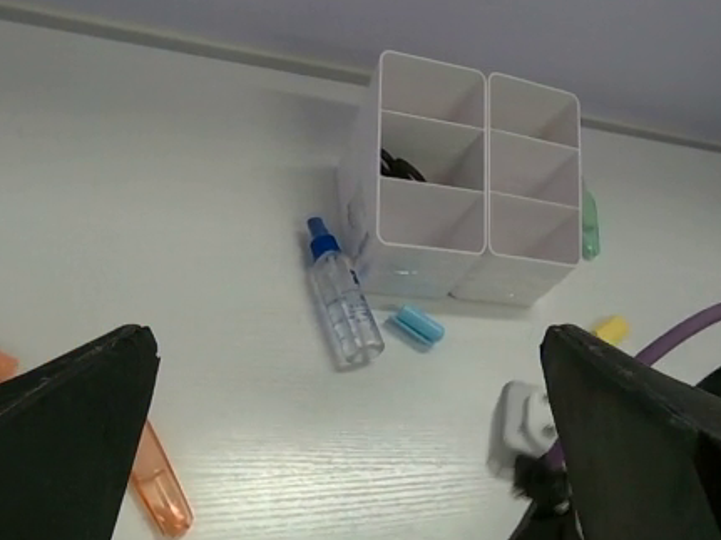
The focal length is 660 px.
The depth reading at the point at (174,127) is 570 mm.
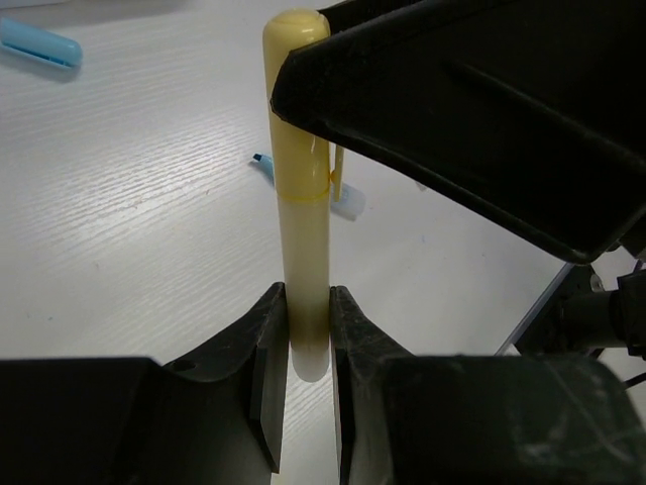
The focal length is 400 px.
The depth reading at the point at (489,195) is 87 mm.
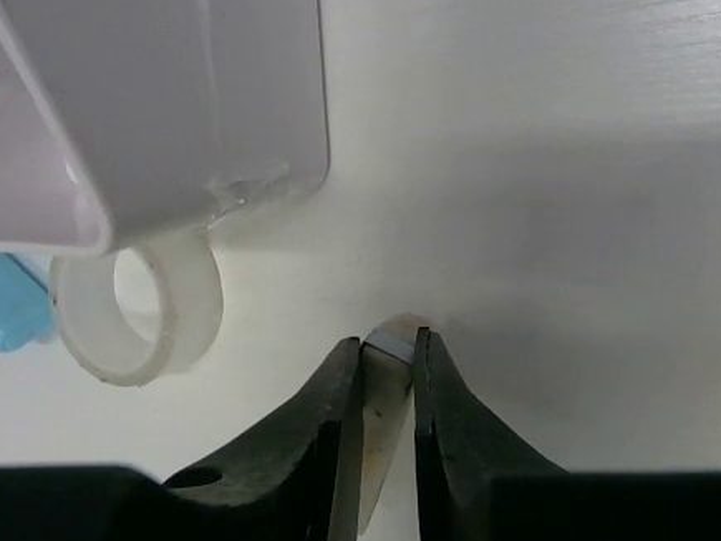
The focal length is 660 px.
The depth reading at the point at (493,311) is 154 mm.
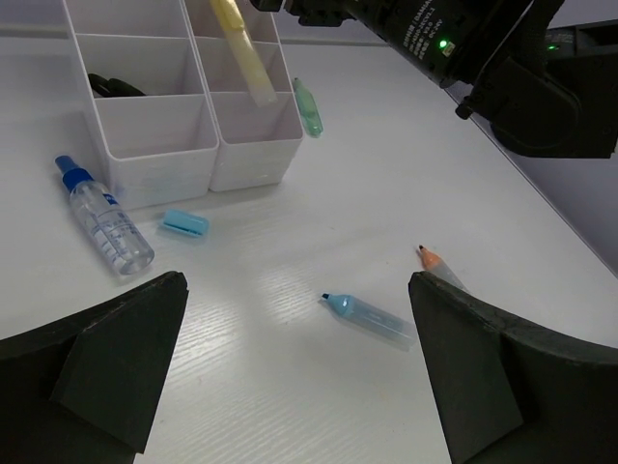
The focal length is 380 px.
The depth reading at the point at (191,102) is 337 mm.
